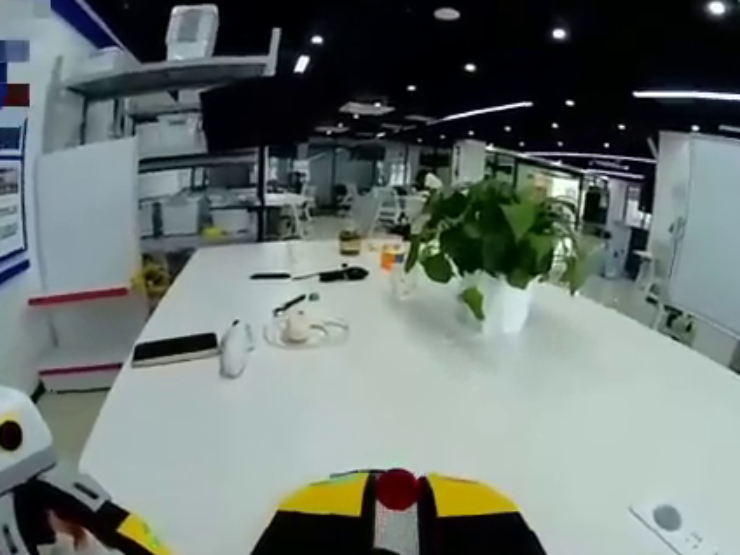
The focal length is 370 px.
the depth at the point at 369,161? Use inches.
214
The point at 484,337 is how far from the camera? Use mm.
714
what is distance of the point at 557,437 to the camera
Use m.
0.40
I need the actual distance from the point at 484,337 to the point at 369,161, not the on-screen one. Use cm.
510
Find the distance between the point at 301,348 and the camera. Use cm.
63
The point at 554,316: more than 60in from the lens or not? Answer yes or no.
No
